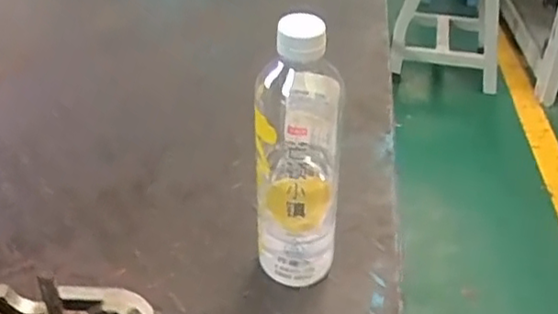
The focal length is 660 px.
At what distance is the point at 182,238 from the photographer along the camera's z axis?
0.59m

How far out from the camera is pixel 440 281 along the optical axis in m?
1.32

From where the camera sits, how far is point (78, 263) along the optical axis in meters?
0.55

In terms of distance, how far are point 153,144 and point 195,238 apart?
0.14m

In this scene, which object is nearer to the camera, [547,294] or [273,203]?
[273,203]

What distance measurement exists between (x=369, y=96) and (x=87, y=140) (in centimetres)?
31.7

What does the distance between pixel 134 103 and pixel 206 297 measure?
32.4 cm

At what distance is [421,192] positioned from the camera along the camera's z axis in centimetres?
171.7

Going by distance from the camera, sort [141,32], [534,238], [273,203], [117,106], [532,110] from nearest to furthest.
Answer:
1. [273,203]
2. [117,106]
3. [141,32]
4. [534,238]
5. [532,110]

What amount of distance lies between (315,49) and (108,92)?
1.391ft

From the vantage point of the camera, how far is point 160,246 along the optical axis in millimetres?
576

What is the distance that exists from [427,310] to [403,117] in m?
0.83

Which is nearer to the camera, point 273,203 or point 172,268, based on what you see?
point 273,203

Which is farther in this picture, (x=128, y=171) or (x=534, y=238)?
(x=534, y=238)

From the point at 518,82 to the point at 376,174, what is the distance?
1711mm

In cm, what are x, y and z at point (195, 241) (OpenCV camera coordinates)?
(-7.3, 7.4, 58.2)

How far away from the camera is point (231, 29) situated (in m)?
1.03

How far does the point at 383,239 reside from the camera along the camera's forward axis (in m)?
0.57

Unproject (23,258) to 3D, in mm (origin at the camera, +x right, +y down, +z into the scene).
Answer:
(-211, 84, 551)

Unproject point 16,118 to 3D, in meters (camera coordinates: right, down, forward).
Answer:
(-0.284, -0.041, 0.721)

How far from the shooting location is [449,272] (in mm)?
1351

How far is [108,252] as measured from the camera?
1.844ft

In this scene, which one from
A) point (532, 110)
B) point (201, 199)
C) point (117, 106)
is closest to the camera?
point (201, 199)
